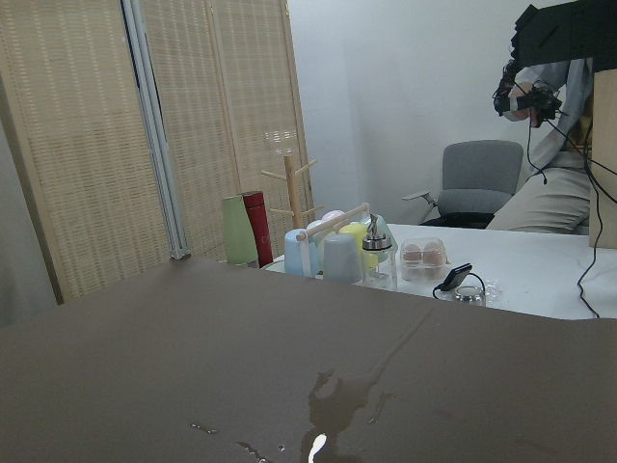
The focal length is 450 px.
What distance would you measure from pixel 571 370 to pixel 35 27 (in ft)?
4.688

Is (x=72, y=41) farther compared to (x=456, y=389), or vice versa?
(x=72, y=41)

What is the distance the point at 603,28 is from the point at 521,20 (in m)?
0.171

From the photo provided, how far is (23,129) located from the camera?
1203 mm

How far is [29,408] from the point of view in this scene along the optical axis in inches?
20.74

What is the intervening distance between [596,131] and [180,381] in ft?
3.235

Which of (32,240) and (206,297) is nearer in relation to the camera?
(206,297)

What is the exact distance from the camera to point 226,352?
1.944ft

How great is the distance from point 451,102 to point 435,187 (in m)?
0.470

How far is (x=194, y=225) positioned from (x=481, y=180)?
1.454m

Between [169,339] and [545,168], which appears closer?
[169,339]

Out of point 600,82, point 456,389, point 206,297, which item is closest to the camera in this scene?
point 456,389

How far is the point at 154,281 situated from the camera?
90.9cm

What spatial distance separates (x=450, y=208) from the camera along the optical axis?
2.360 metres

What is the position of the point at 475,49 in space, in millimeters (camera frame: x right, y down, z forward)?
(841, -929, 2257)

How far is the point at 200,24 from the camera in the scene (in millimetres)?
1610

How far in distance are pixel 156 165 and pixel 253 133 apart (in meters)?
0.968

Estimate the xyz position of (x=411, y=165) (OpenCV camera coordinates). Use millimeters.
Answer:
(595, -399, 2610)

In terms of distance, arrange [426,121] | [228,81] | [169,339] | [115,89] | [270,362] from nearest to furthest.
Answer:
[270,362] → [169,339] → [115,89] → [228,81] → [426,121]

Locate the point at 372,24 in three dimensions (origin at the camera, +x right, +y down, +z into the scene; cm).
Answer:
(35.6, -117.2, 250.8)

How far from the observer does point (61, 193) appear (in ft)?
4.259

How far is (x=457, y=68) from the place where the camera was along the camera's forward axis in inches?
91.54

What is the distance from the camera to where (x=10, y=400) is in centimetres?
54.9
